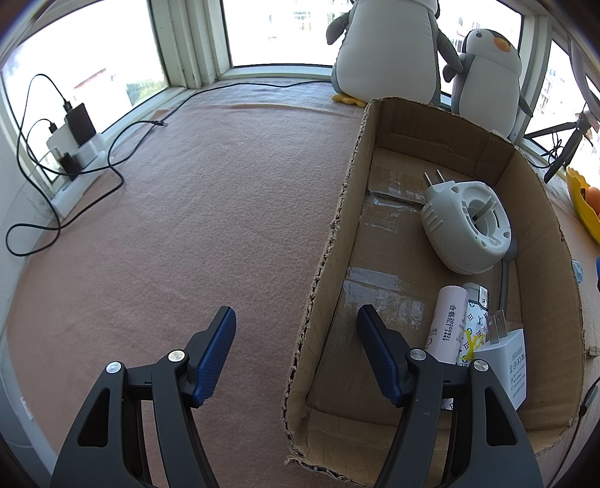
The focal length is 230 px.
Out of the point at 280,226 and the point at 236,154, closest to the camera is the point at 280,226.
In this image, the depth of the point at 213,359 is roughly 8.3 centimeters.
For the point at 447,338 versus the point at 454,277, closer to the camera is the point at 447,338.
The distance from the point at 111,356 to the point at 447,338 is 21.6 centimeters.
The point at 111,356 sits 11.4 centimeters from the camera.
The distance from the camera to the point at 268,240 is 16.2 centimeters.
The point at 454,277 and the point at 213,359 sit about 15.3 centimeters from each other.
